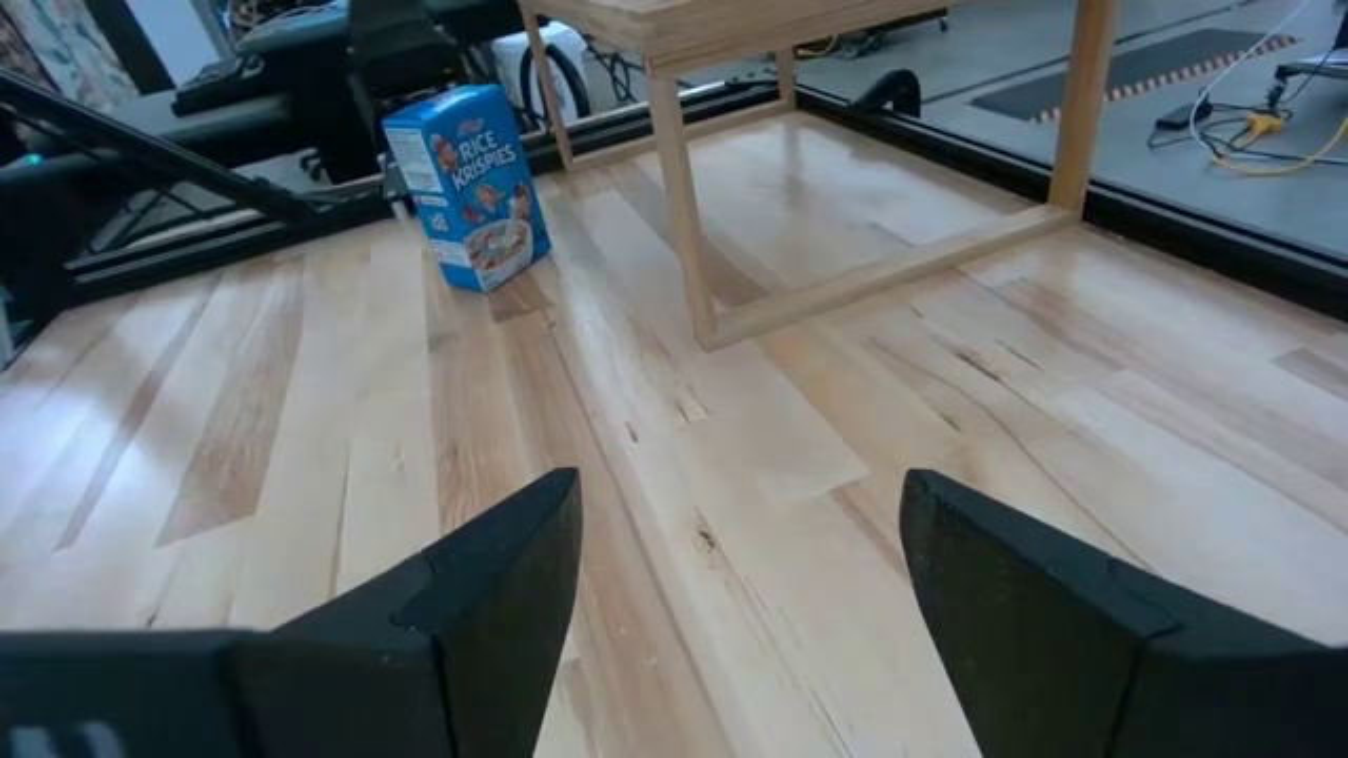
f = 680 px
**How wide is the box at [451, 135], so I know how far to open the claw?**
81 millimetres.

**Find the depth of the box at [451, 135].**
434 millimetres.

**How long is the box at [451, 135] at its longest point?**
128 millimetres.

